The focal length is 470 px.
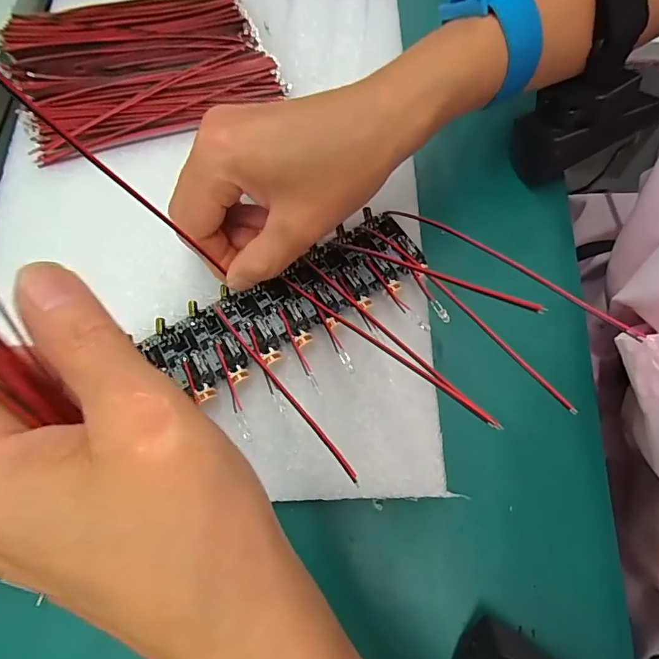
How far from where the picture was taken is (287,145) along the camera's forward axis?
165 mm

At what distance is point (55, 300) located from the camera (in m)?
0.119

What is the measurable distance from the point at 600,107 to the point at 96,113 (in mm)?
257

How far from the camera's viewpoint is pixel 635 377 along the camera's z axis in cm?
17.5

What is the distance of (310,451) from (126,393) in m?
0.100

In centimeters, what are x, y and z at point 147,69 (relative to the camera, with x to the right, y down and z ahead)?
(-10.1, -14.4, 26.2)

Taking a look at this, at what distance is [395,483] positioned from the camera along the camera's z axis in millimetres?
189

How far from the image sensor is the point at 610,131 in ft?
0.766

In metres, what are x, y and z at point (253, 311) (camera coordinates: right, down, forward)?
(-0.035, -0.008, 0.216)

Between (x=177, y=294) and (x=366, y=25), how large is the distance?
0.679 ft

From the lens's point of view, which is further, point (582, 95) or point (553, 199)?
point (553, 199)

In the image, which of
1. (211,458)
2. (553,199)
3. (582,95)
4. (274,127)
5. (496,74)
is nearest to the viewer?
(211,458)

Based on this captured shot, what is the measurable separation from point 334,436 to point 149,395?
102mm

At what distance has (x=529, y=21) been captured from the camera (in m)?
0.184

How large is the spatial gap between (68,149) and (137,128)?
38 millimetres

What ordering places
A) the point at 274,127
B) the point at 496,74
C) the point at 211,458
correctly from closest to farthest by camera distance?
the point at 211,458 < the point at 274,127 < the point at 496,74

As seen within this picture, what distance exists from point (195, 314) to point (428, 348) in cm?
10.7

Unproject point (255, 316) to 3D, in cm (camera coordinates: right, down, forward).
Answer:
(-3.4, -0.6, 21.5)

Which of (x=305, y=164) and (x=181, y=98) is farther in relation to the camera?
(x=181, y=98)

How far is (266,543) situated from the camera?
0.104 metres

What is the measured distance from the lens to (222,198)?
0.579 ft

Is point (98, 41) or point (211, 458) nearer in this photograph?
point (211, 458)

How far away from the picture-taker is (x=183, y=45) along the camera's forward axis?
0.869 feet
